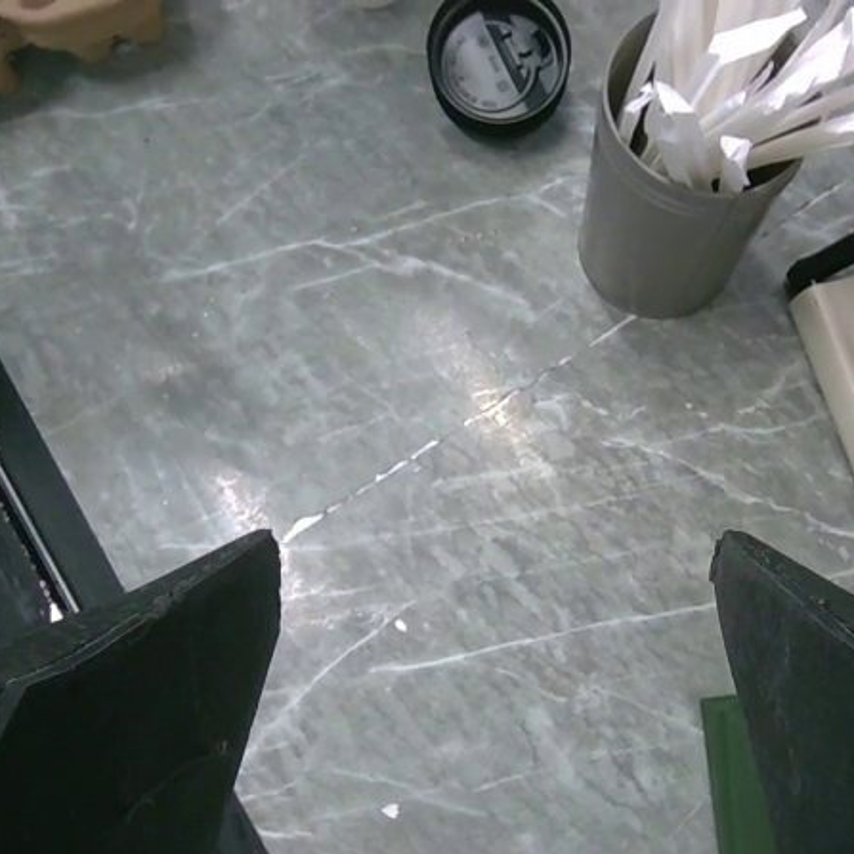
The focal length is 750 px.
Q1. Distance between end-effector fingertips and the round black lid?
A1. Roughly 0.440 meters.

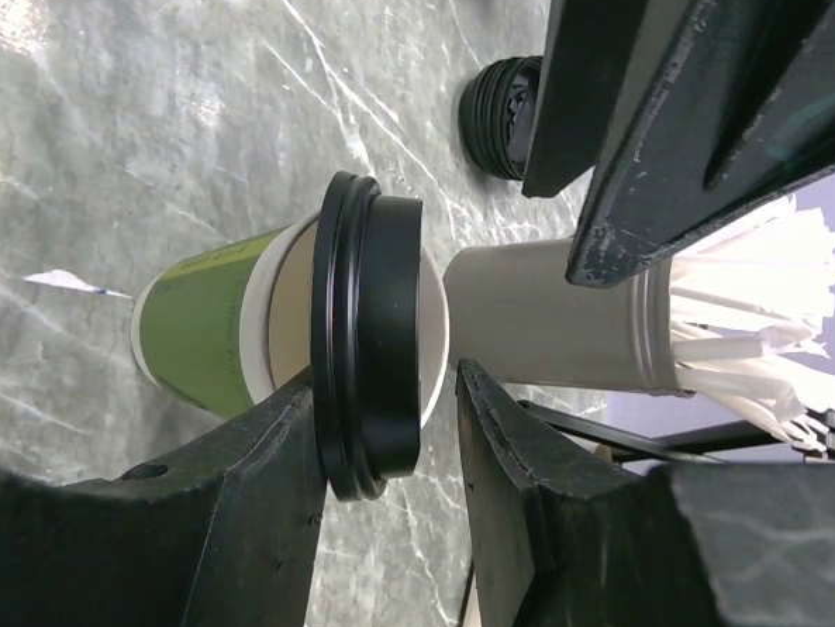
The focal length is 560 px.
Q2. Distance between end-effector fingertips and the takeout coffee at (202, 328)?
A2. Roughly 0.074 meters.

